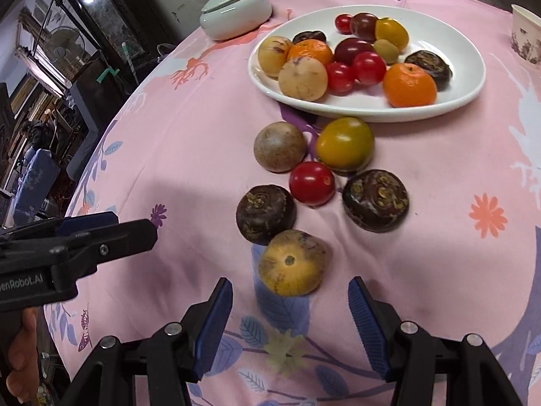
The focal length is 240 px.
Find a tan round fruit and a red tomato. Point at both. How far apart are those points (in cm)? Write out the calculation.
Tan round fruit: pixel (280, 146), depth ≈ 16.6 cm
Red tomato: pixel (312, 183), depth ≈ 14.8 cm
Gap across the image ≈ 3.7 cm
Depth gap = 16.6 - 14.8 = 1.8 cm
Total distance = √(gap across the image² + depth gap²) = √(3.7² + 1.8²) = 4.1 cm
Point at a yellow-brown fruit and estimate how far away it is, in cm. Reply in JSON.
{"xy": [292, 262], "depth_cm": 13.1}
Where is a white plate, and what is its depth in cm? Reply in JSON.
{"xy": [460, 85], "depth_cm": 15.4}
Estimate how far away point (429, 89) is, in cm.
13.7
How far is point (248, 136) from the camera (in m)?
0.215
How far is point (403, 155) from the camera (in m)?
0.161
